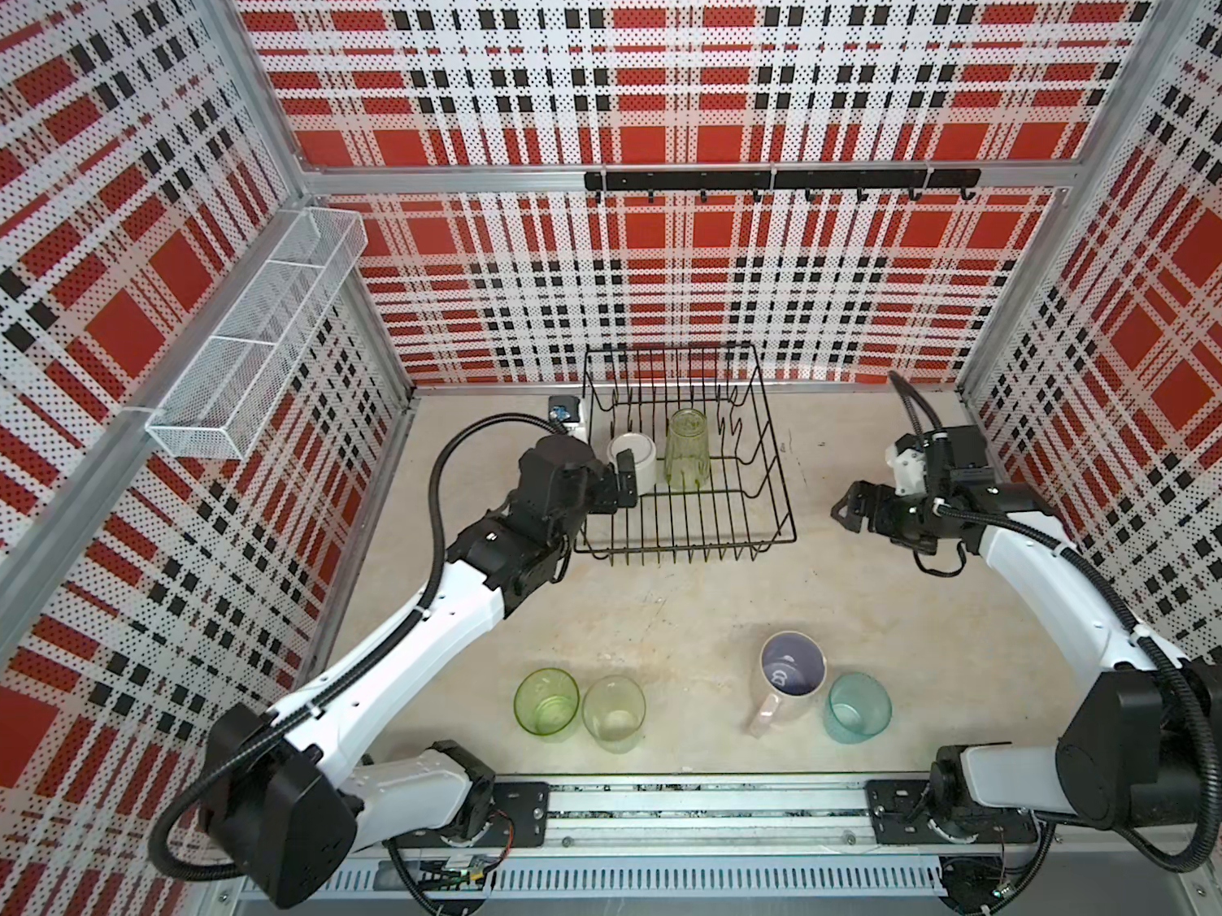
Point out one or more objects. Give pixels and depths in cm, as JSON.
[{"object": "pale green glass cup", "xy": [614, 698], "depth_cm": 73.9}, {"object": "green glass cup", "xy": [547, 701], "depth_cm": 83.1}]
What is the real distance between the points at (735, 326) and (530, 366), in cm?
43.7
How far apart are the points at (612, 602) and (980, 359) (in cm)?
86.2
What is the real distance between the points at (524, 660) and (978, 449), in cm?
68.3
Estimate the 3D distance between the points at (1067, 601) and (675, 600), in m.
0.561
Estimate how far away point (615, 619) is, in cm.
91.7
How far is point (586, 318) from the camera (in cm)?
116.8
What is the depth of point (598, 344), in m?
1.225
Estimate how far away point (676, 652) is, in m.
0.888
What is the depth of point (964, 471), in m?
0.659
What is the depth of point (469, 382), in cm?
128.5
